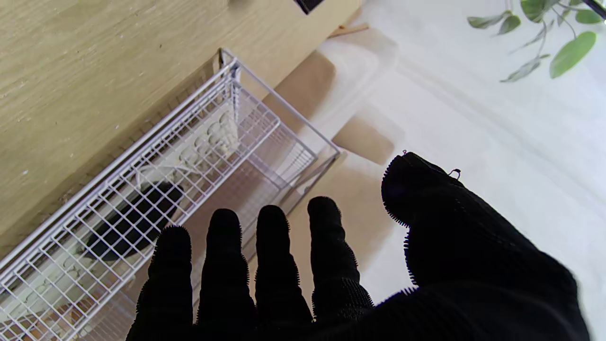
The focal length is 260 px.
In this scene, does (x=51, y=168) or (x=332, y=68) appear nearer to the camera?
(x=51, y=168)

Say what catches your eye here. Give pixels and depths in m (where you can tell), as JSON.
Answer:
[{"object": "pale keyboard", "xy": [203, 142]}, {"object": "dark mouse", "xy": [128, 222], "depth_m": 0.254}]

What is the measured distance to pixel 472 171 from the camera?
59.7 cm

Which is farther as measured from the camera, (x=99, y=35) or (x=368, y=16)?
(x=368, y=16)

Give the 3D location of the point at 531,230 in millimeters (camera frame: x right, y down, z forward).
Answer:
(523, 130, 563)

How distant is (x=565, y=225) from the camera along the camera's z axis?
1.878ft

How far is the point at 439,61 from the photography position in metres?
0.666

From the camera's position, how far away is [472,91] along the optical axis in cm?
65.5

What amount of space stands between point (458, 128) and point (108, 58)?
2.263 feet

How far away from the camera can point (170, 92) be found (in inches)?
10.27

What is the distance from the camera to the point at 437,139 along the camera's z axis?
0.607m

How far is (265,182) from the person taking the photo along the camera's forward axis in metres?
0.519

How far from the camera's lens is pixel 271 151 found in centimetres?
53.0

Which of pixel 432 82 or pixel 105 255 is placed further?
pixel 432 82

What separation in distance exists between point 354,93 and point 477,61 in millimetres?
368

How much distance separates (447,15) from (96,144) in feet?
2.829

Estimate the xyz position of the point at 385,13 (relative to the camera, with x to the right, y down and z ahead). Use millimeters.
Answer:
(241, -419, 682)

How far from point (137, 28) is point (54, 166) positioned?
0.129 meters
